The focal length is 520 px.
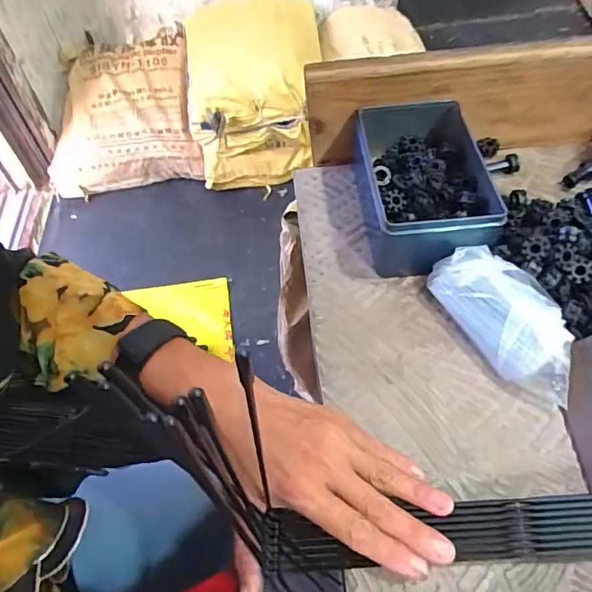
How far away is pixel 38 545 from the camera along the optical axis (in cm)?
26.2

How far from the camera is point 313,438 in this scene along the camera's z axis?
1.049 feet

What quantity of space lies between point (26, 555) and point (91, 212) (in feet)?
4.897

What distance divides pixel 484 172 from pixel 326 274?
6.32 inches

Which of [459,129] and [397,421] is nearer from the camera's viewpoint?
[397,421]

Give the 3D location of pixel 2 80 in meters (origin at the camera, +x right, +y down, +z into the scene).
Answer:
(-0.782, -0.575, 1.380)

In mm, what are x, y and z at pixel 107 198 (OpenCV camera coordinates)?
(-588, -306, 1615)

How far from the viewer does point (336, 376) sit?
38.1cm

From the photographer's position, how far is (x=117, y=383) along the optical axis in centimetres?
37.0

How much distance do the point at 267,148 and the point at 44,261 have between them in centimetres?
120.0

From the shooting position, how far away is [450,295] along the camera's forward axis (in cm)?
39.4

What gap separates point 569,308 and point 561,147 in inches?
8.67

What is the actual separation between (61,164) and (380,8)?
1137 millimetres

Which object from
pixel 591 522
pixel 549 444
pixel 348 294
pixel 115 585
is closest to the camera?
pixel 591 522

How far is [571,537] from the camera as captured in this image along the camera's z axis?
0.979ft

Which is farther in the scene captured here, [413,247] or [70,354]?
[413,247]

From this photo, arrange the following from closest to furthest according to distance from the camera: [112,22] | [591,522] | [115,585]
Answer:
[591,522] → [115,585] → [112,22]

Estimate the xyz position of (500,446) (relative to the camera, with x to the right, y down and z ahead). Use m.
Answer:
(0.137, 0.101, 0.346)

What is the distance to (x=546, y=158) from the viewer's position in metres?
0.498

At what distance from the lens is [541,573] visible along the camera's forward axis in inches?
11.96

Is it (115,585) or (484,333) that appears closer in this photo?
(484,333)

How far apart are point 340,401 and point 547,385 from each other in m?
0.143

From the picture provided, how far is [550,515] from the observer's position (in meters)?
0.304
